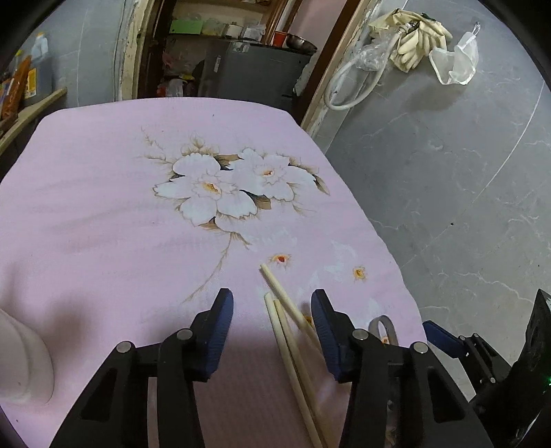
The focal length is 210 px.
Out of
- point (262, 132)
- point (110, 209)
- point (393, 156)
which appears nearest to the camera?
point (110, 209)

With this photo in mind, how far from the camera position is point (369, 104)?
2.035ft

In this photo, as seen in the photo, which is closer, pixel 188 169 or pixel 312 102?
pixel 188 169

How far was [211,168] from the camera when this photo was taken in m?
0.202

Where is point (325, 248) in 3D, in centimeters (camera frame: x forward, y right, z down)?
(17.9, 4.6, 0.7)

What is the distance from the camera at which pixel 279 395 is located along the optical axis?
0.320 feet

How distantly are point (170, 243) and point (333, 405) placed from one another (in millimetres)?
155

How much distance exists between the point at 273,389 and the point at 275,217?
134mm

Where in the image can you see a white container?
(21, 362)

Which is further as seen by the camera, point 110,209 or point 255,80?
point 255,80

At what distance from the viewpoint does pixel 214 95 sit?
852 mm

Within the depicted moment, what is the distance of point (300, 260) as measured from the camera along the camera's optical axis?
16.2 centimetres

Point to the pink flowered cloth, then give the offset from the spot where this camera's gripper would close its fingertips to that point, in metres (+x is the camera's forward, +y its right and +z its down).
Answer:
[103,224], offset (-0.006, -0.129, -0.047)

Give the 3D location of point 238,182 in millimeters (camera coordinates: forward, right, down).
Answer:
(199, -33, -56)

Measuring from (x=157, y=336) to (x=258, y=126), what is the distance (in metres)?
0.298

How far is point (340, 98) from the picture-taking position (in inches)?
26.43

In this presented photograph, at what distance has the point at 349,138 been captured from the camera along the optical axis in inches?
29.76

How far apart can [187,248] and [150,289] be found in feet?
0.129

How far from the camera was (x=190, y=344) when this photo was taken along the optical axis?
0.223 ft
